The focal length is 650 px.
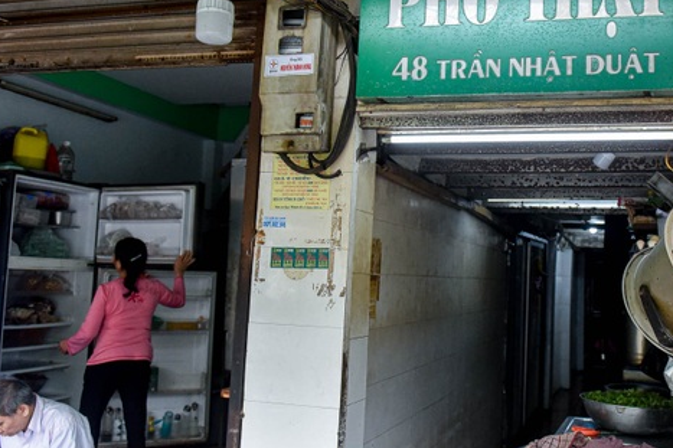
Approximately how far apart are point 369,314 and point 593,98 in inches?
59.6

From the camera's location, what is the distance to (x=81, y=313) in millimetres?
5904

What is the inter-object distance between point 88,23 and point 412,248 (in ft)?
7.60

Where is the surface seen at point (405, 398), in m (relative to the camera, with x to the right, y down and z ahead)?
(0.45, 1.12, 4.12)

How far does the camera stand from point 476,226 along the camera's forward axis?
5.98m

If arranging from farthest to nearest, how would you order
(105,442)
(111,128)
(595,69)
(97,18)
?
(111,128) > (105,442) > (97,18) > (595,69)

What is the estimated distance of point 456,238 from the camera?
17.4ft

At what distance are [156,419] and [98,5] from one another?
12.4 feet

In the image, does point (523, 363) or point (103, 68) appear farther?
point (523, 363)

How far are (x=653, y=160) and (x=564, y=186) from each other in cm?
95

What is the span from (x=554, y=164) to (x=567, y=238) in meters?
7.22

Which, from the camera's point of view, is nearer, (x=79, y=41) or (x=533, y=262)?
(x=79, y=41)

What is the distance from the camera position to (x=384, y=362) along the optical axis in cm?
373

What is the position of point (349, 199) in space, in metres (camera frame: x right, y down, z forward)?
(0.06, -0.12, 3.07)

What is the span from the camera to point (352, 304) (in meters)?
3.09

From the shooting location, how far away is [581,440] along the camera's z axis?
9.04 feet

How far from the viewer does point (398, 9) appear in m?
3.02

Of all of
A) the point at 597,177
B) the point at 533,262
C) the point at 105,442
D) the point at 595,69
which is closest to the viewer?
the point at 595,69

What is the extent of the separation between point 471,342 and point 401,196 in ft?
7.92

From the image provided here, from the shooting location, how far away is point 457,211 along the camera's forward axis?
5372mm

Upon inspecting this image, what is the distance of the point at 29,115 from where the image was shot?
19.8 ft

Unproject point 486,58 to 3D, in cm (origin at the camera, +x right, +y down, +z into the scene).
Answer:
(67, -74, 287)

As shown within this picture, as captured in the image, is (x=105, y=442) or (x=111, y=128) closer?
(x=105, y=442)
